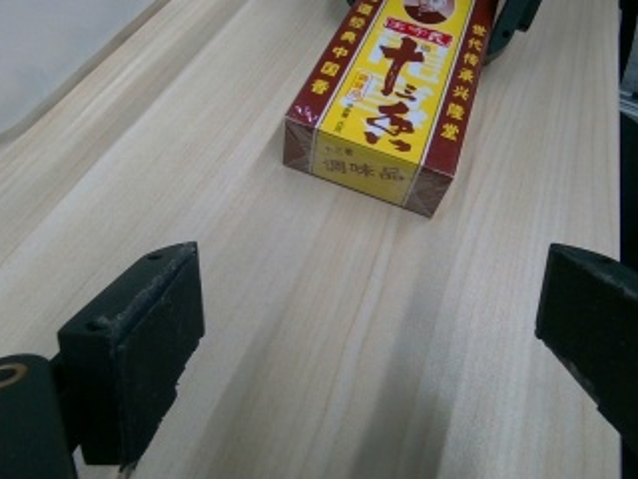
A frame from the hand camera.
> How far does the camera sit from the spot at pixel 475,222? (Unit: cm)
Its depth is about 15.9cm.
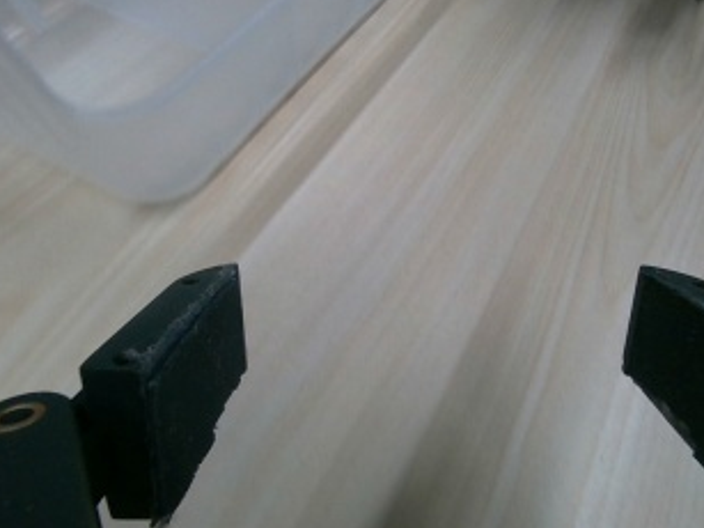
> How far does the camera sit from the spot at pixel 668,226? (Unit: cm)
Its depth is about 17.9cm.
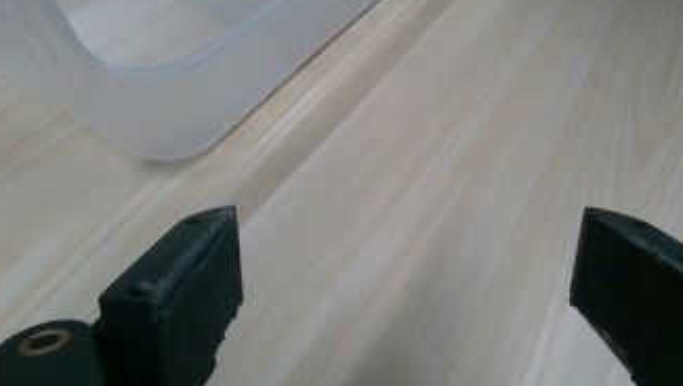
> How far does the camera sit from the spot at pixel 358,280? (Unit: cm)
Its depth is about 15.2cm.
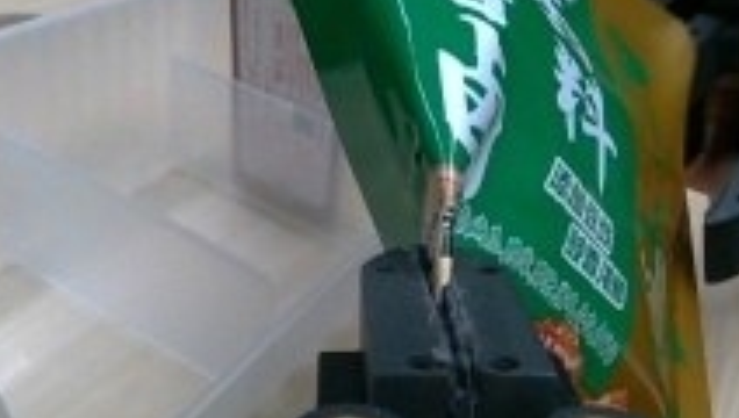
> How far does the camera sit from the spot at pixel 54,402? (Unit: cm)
Its depth is about 25.8cm.
